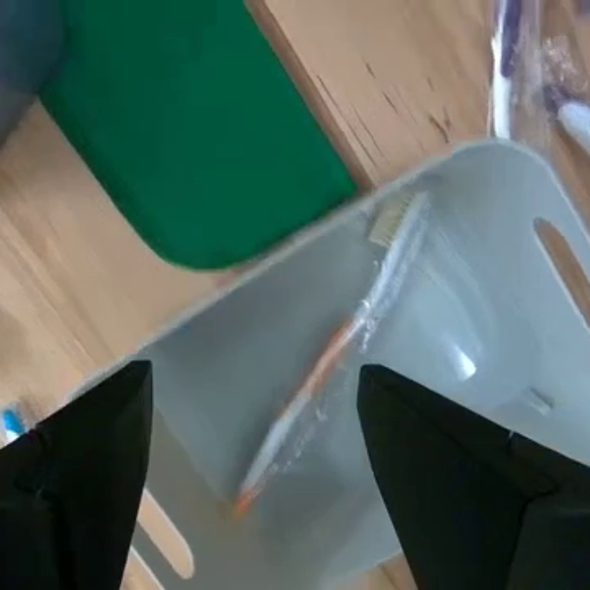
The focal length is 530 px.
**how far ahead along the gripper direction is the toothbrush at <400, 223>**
0.144 m

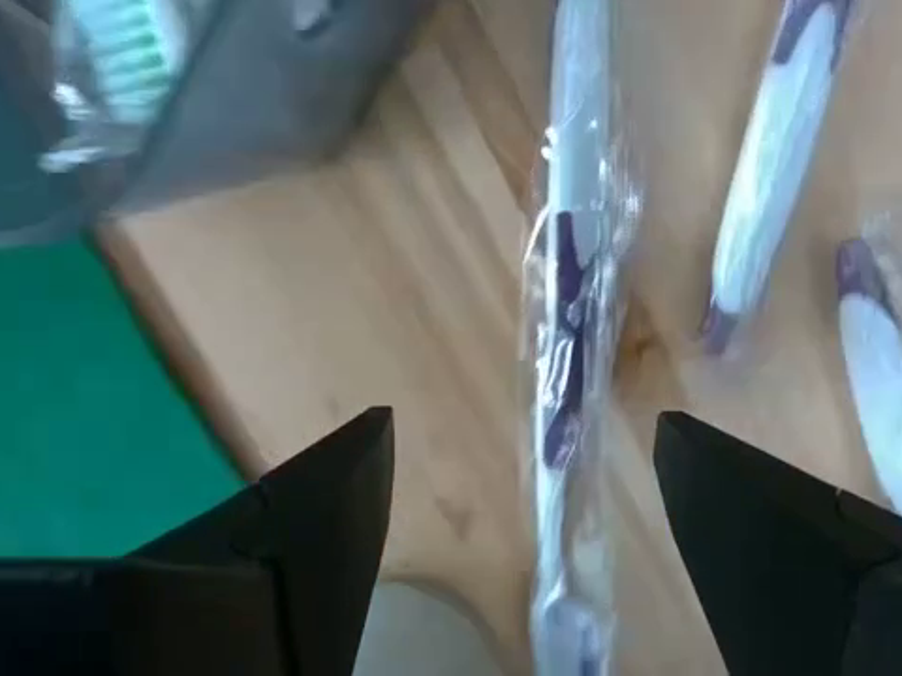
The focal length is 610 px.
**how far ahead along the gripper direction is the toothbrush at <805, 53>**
0.036 m

